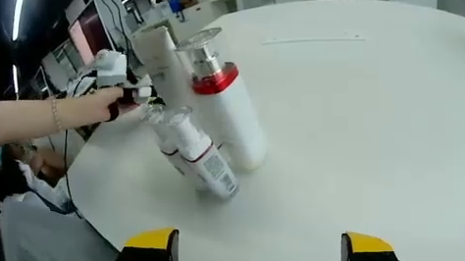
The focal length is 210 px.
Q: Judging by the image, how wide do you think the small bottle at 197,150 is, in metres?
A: 0.029m
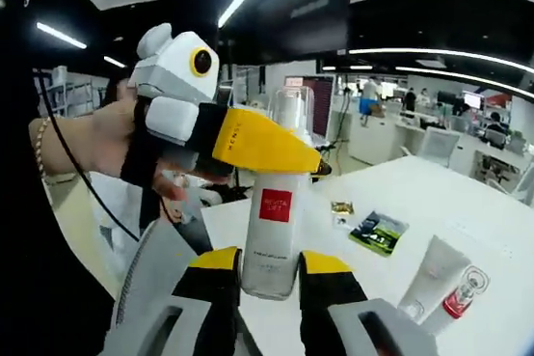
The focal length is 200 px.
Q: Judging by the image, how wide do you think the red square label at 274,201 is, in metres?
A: 0.014m
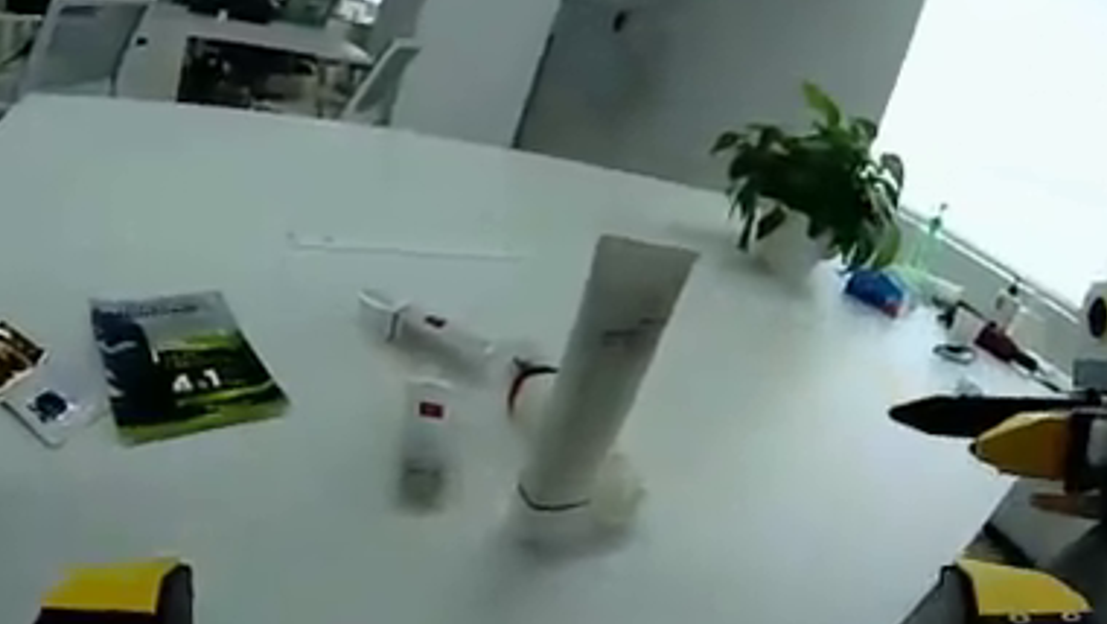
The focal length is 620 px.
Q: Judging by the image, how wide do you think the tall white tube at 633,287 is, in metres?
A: 0.043m
